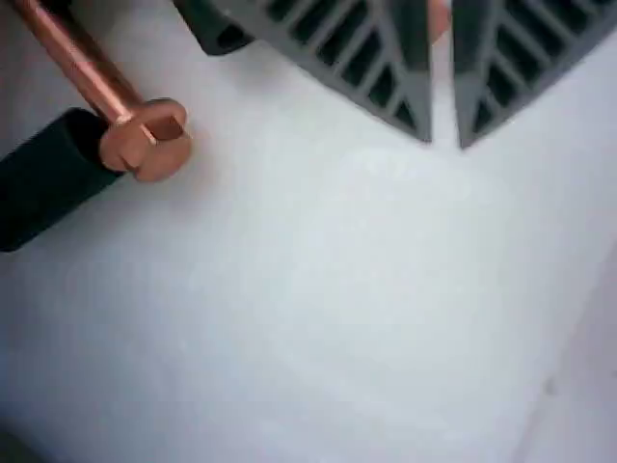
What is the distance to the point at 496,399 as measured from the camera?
21.1cm

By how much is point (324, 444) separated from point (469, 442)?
70 mm

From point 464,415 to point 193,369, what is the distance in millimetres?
128

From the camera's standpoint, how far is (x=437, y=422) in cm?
20.5

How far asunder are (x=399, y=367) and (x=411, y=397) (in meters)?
0.015

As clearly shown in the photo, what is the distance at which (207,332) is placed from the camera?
0.194 m

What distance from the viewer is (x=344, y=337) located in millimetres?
203

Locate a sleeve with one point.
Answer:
(48, 188)

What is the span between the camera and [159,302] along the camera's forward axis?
0.629 ft

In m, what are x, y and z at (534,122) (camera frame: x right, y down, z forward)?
(0.120, -0.058, 0.232)

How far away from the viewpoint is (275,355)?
0.646ft

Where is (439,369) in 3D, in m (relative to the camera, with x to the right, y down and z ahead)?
(0.062, 0.066, 0.208)

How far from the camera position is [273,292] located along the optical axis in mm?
200

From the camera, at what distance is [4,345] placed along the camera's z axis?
18.0 centimetres

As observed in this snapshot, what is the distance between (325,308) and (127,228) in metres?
0.096
